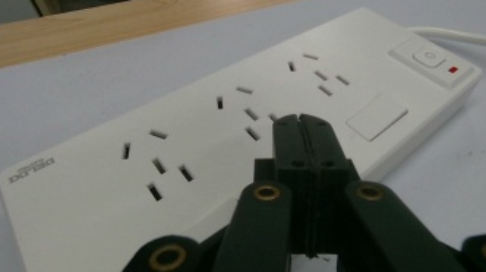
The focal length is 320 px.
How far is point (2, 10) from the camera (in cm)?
104.6
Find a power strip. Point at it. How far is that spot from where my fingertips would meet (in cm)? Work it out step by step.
Where the fingertips would meet: at (293, 145), depth: about 11.4 cm
Power strip: at (142, 180), depth: about 11.6 cm
Forward = object depth - fingertip depth = 11.6 - 11.4 = 0.2 cm
Right of the fingertips: about -5.5 cm
Down from the fingertips: about 1.3 cm
Distance = sqrt(forward^2 + right^2 + down^2) = sqrt(0.2^2 + (-5.5)^2 + 1.3^2) = 5.7 cm
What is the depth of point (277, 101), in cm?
14.6
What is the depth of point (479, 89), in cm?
19.6
